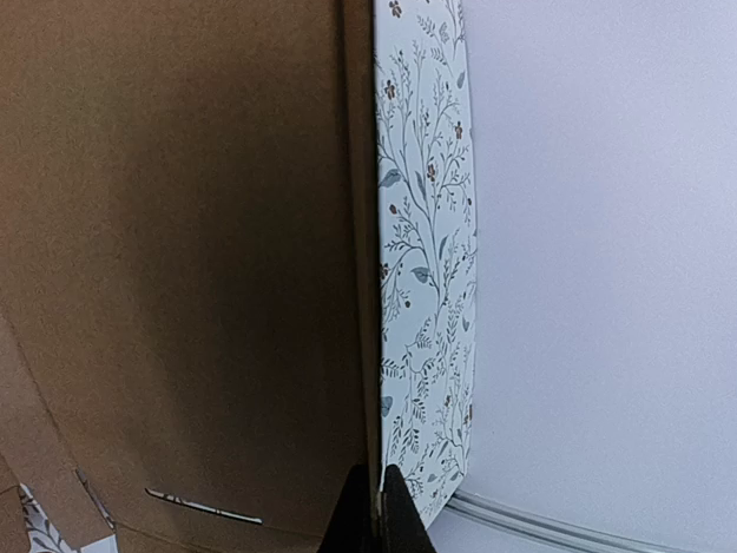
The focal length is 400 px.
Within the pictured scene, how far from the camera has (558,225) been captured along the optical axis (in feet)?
1.281

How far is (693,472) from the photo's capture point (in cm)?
34.8

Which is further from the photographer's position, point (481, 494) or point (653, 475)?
point (481, 494)

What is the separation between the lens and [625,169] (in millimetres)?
330

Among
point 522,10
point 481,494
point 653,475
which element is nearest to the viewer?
point 522,10

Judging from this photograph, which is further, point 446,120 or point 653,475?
point 653,475

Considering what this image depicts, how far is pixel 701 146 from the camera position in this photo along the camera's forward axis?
27.6 cm

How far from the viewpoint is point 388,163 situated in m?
0.293

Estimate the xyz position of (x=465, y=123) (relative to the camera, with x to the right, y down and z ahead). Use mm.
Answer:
(102, -161, 394)

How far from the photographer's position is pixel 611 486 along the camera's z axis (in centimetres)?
42.7

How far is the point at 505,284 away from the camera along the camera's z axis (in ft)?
1.471

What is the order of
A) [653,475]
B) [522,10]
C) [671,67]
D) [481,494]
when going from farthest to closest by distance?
[481,494] → [653,475] → [522,10] → [671,67]

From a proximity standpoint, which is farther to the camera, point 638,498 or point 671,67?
point 638,498

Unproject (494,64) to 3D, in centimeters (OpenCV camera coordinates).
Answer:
(13.4, -22.5, 37.3)

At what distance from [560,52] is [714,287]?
0.284m

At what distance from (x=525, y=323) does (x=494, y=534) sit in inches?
13.87

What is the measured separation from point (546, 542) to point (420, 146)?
1.913 ft

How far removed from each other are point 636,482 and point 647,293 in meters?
0.270

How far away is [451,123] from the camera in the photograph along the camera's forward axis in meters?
0.368

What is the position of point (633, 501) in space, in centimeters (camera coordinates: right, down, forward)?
(36.4, 31.0, 40.9)

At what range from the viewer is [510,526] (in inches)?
20.31

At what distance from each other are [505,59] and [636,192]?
0.629ft

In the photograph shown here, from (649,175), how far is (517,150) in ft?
0.467
